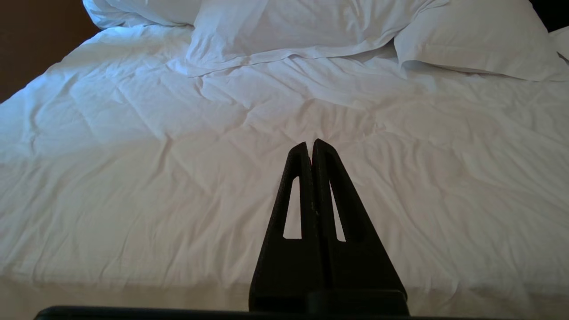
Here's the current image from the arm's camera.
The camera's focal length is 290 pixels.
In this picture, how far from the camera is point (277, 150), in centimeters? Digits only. 58
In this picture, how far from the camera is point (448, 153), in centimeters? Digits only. 56
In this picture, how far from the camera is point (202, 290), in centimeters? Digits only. 41
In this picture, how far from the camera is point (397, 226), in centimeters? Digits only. 45
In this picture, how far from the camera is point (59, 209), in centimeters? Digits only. 49
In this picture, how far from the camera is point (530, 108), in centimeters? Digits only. 66
